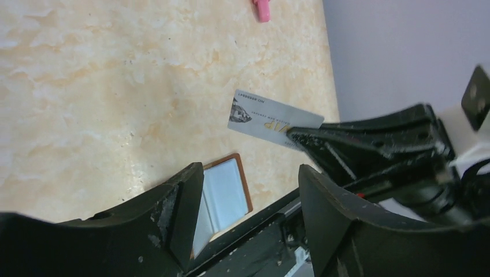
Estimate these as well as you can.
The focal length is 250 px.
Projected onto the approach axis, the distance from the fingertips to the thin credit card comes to 8.9 centimeters.
